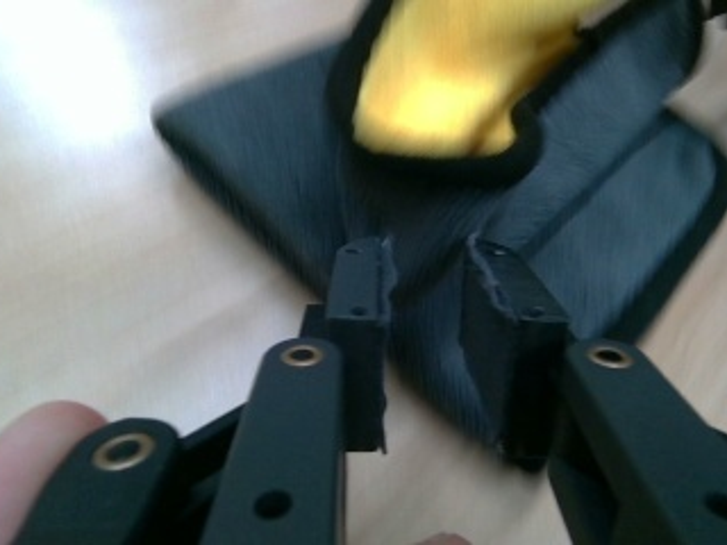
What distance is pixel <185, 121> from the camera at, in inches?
Roughly 6.0 inches.
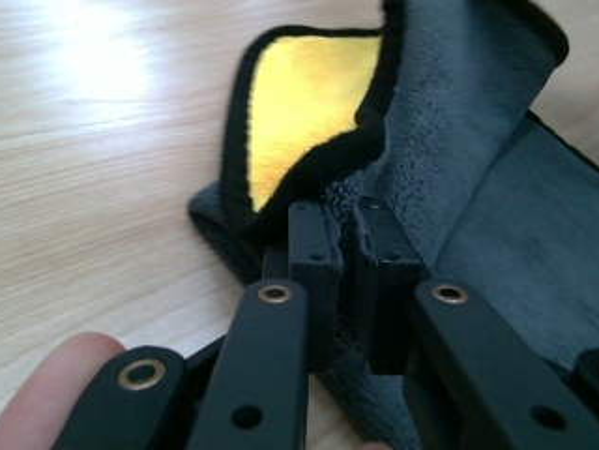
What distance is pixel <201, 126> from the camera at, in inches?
Roughly 7.1 inches.
